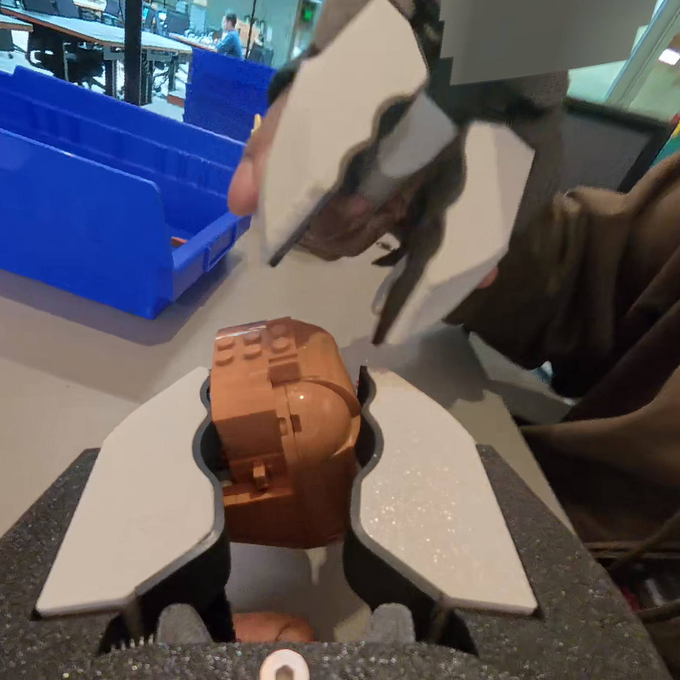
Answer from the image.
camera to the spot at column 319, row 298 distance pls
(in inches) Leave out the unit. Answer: 17.3
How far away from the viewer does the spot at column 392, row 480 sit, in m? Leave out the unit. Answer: 0.082
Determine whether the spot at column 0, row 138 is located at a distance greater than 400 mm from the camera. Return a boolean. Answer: false
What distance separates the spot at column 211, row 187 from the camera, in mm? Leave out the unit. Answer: 442
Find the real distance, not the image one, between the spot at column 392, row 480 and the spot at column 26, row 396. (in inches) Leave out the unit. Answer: 8.7
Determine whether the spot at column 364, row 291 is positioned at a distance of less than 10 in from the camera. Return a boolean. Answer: false
